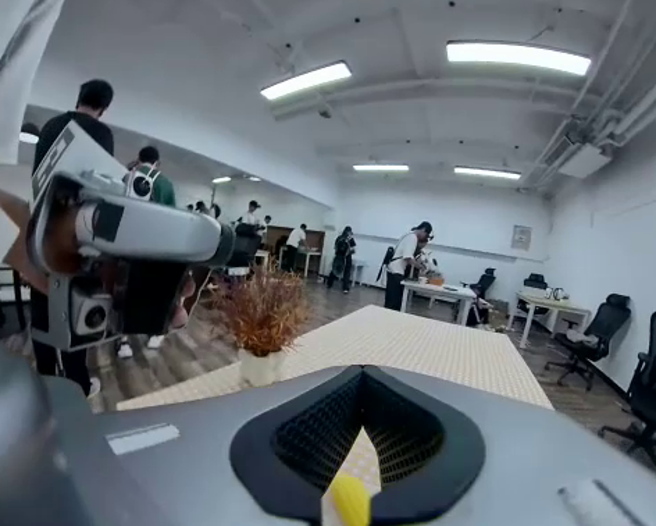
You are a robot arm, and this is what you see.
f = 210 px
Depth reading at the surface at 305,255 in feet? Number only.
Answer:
19.7
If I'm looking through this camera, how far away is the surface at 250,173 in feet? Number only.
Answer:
11.4
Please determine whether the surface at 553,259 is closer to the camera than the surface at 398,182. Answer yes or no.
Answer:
yes
